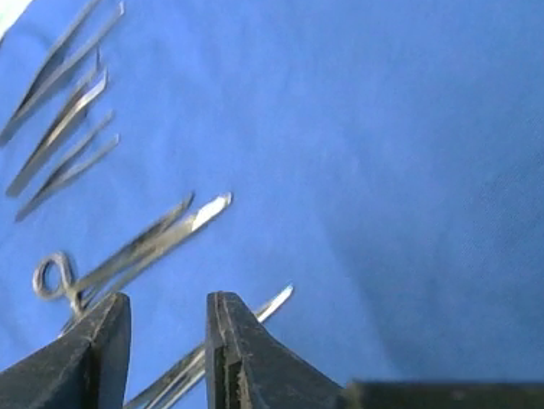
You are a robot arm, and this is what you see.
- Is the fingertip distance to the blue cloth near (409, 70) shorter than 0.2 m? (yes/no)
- Yes
